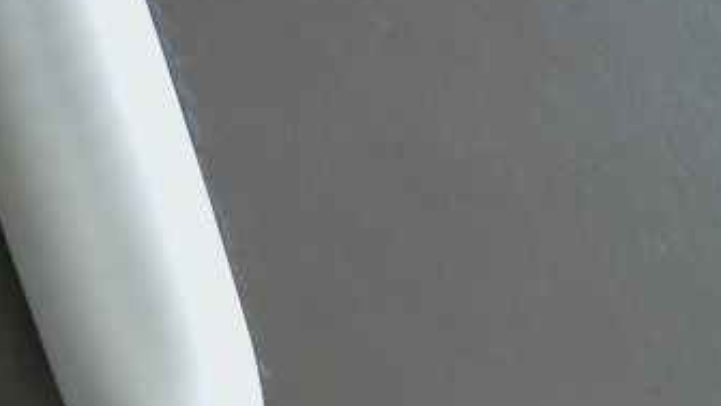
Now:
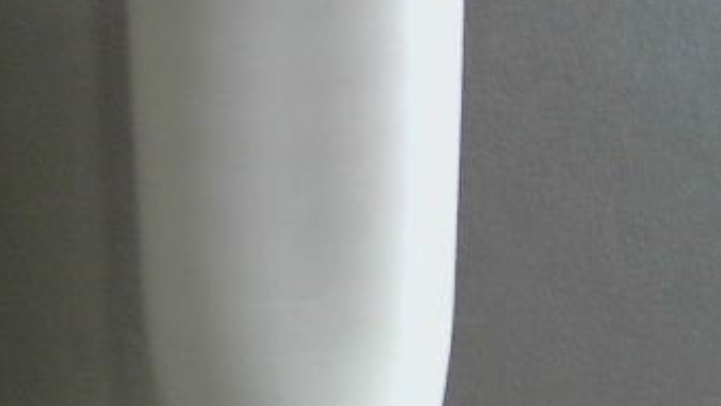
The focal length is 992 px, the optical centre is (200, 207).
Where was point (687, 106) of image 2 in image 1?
[499, 168]
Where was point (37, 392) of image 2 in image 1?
out of view
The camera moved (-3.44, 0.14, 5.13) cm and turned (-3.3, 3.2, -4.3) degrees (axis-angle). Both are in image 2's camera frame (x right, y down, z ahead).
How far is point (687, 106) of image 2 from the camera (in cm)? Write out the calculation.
Same point in image 1: (499, 168)
Lens distortion: small
Without the rotation = (499, 168) rotated by (3.3, -3.2, 4.3) degrees = (445, 132)
Disparity in x = 445 - 687 = -242 px
Pixels from centre = 445 - 200 = 245 px
Depth = (focal length * move right - pixels from centre * move ahead) / disparity = (992 * (-3.44) - 245 * 5.13) / (-242) = (-3412.48 - 1256.85) / (-242) = -4669.33 / (-242) = 19.3 cm
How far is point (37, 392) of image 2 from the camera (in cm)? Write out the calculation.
Same point in image 1: out of view, so can't triangulate
Depth ≈ 20.0 cm
